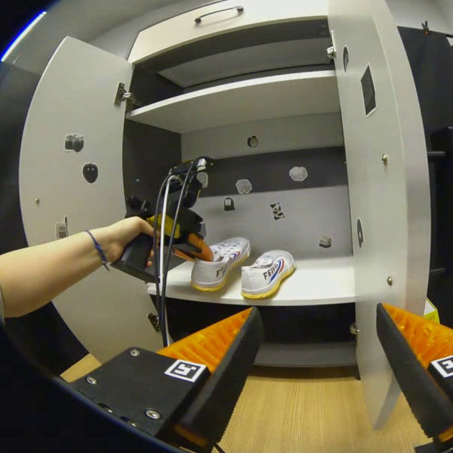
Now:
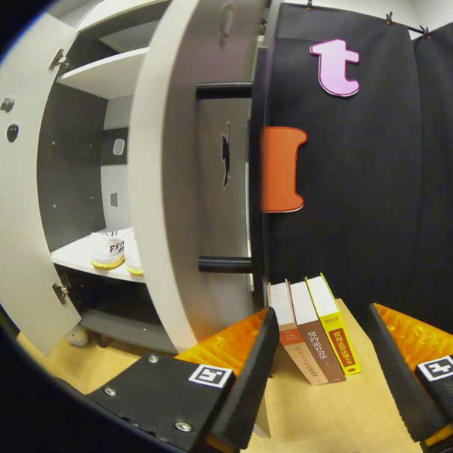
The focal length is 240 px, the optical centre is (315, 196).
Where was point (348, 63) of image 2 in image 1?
hidden
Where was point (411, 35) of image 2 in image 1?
[450, 41]
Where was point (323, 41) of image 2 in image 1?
hidden
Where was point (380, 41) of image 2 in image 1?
[425, 52]
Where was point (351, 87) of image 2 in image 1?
hidden
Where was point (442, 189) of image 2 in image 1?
out of view
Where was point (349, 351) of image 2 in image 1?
hidden
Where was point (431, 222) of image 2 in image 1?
out of view
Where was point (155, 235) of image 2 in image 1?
[427, 263]
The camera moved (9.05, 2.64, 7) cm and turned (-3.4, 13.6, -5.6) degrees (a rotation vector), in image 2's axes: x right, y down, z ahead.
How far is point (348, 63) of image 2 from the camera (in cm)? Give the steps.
Same point in image 1: hidden, so can't triangulate
Depth: about 80.0 cm
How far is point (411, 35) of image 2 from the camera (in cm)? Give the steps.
Same point in image 1: (450, 41)
Lens distortion: too large to triangulate
Depth: about 89.1 cm
